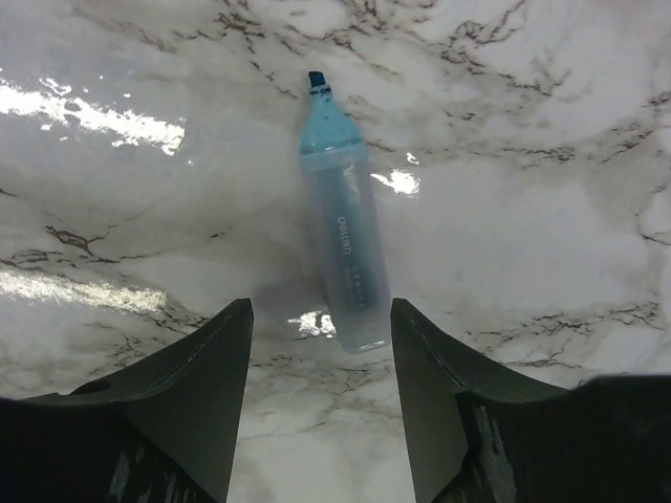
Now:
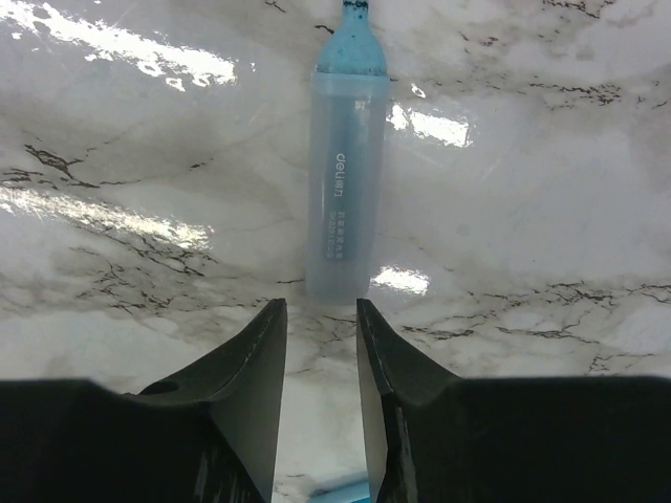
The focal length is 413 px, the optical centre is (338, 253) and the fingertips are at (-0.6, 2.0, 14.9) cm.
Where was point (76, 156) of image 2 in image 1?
[97, 234]
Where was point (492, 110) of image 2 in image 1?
[475, 171]
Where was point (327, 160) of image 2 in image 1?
[330, 224]
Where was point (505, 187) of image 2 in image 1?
[491, 235]
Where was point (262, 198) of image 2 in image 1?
[277, 261]
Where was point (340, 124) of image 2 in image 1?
[333, 192]
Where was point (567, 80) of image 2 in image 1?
[532, 144]
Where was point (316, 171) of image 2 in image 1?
[322, 234]
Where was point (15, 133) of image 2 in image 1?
[36, 216]
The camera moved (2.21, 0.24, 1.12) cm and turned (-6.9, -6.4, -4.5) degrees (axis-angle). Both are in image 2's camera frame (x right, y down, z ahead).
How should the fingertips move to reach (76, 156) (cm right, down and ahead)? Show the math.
Match in image 1: (97, 234)
Lens distortion: small
Without the rotation = (97, 234) rotated by (6.9, 6.4, 4.5) degrees = (156, 170)
Shift in x = 156 - 76 = 80 px
Pixels from centre = 156 - 338 = -182 px
Depth = (focal length × move right - pixels from centre × move ahead) / shift = (413 × 2.21 - (-182) × 1.12) / 80 = (912.73 - (-203.84)) / 80 = 1116.57 / 80 = 14.0 cm
Right of the camera = (x - centre x) × depth / focal length = (76 - 338) × 14.0 / 413 = -8.9 cm
Down from the camera = (y - centre y) × depth / focal length = (156 - 253) × 14.0 / 413 = -3.3 cm
From the fingertips = (right, down, depth) - fingertips = (-8.9, -3.3, 14.0) - (-0.6, 2.0, 14.9) = (-8.3, -5.3, -0.9) cm
If I closed now, would that point be between the fingertips? no
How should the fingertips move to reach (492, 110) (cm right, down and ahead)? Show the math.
Match in image 1: (475, 171)
Lens distortion: small
Without the rotation = (475, 171) rotated by (6.9, 6.4, 4.5) degrees = (542, 127)
Shift in x = 542 - 492 = 50 px
Pixels from centre = 542 - 338 = 204 px
Depth = (focal length × move right - pixels from centre × move ahead) / shift = (413 × 2.21 - 204 × 1.12) / 50 = (912.73 - 228.48) / 50 = 684.25 / 50 = 13.7 cm
Right of the camera = (x - centre x) × depth / focal length = (492 - 338) × 13.7 / 413 = 5.1 cm
Down from the camera = (y - centre y) × depth / focal length = (110 - 253) × 13.7 / 413 = -4.7 cm
From the fingertips = (right, down, depth) - fingertips = (5.1, -4.7, 13.7) - (-0.6, 2.0, 14.9) = (5.7, -6.7, -1.2) cm
If I closed now, would that point be between the fingertips? no
